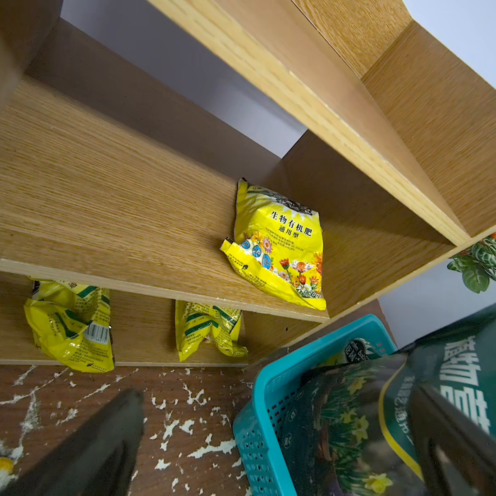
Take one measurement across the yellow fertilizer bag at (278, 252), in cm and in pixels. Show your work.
Physical size ≈ 9.4 cm
Edges: (263, 290), (299, 204)
Size in the image = √((299 - 263)² + (290 - 204)²) = 93 px
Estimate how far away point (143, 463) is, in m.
0.27
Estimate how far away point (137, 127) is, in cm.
26.4
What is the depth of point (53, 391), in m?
0.26
